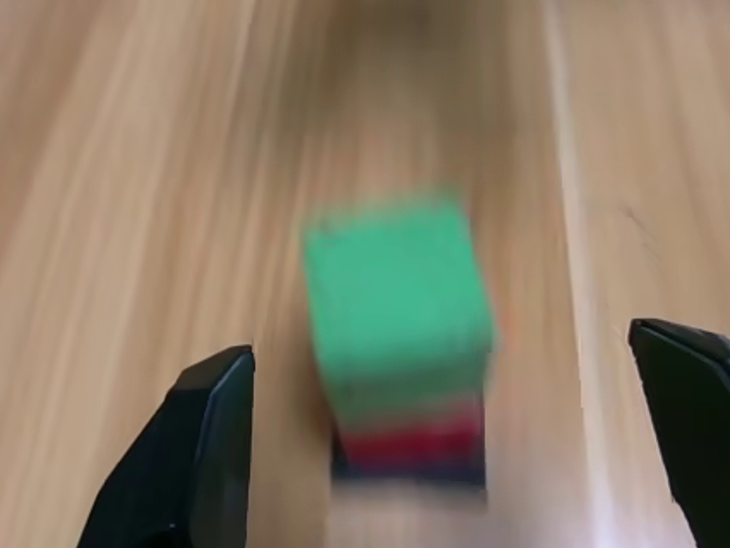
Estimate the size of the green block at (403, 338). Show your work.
True span ≈ 5.4 cm
Edges: (379, 211), (417, 409)
Apparent span = √((417 - 379)² + (409 - 211)²) = 202 px
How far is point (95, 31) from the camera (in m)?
0.331
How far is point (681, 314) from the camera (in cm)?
23.9
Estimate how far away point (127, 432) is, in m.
0.235
